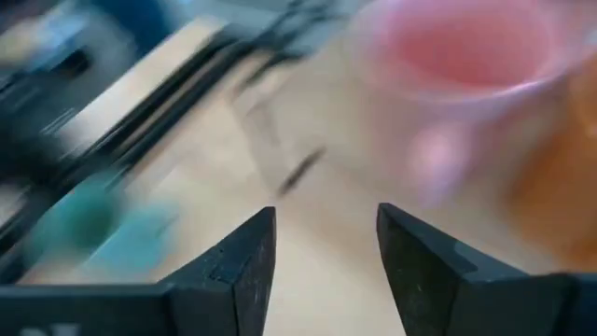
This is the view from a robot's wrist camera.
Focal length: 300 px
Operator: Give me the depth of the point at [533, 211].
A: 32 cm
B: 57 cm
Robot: A: 32 cm
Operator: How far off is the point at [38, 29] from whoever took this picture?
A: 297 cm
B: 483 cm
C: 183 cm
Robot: C: 183 cm
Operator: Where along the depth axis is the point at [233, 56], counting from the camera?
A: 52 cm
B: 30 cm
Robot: A: 52 cm
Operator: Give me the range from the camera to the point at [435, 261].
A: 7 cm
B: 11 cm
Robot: A: 7 cm
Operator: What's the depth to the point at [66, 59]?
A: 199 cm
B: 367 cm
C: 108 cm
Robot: A: 199 cm
